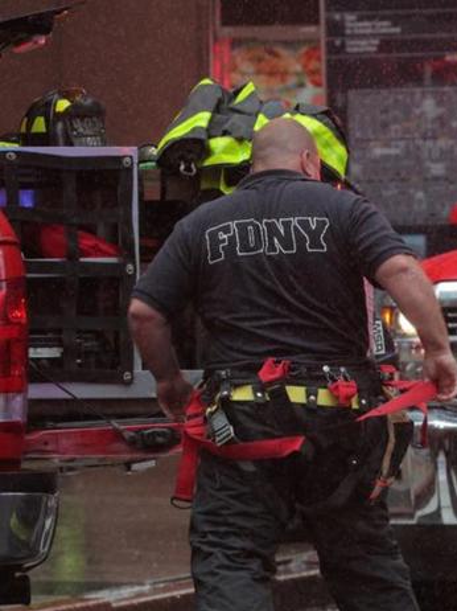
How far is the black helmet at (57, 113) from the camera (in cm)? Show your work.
Opposite edges: (20, 121), (105, 121)
Real size ≈ 27.0 cm
Apparent size = 105 - 20 = 85 px
Focal length ≈ 4230 px
Depth = focal length * real size / apparent size = 4230 * 27.0 / 85 = 1343.6 cm
